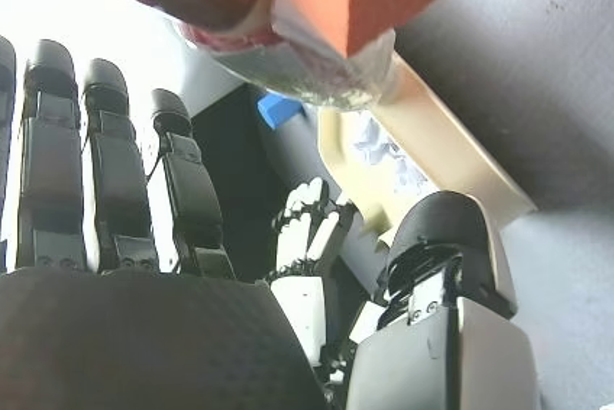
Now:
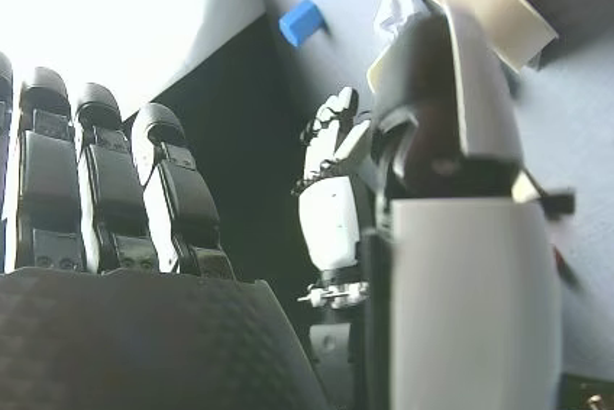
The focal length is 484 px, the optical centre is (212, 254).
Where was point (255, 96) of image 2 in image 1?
[231, 162]
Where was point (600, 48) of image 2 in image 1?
[579, 216]
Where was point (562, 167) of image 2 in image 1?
[533, 303]
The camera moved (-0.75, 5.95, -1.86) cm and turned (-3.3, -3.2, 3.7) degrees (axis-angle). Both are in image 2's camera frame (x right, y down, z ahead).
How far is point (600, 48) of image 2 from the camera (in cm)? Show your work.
In image 1: (579, 216)
Lens distortion: too large to triangulate
Depth by eye: about 23.1 cm
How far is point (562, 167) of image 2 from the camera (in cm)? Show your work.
In image 1: (533, 303)
Lens distortion: too large to triangulate
Depth by eye: about 32.2 cm
